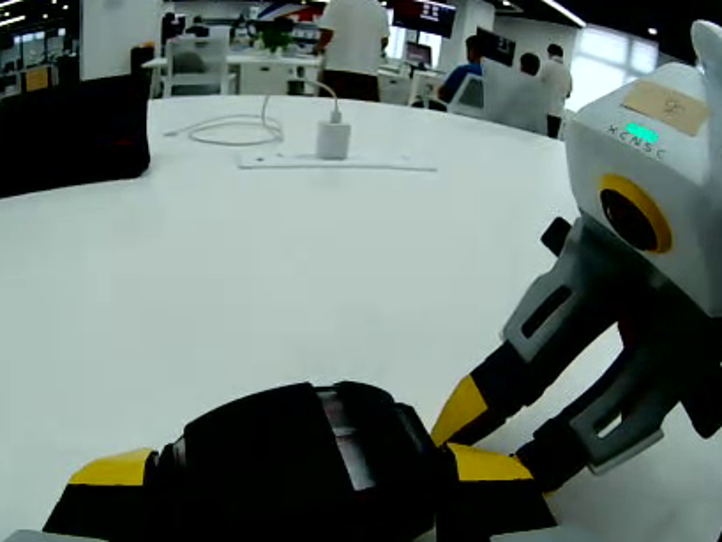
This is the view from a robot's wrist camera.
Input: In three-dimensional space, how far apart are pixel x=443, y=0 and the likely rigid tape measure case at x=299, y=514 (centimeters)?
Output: 734.7
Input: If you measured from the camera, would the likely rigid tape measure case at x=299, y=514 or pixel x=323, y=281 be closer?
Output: likely rigid tape measure case at x=299, y=514
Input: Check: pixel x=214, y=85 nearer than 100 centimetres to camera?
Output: No
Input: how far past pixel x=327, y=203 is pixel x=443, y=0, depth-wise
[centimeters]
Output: 496.0
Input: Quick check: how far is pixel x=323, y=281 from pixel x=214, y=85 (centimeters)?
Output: 288.4
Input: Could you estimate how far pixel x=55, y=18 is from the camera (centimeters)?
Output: 320.9
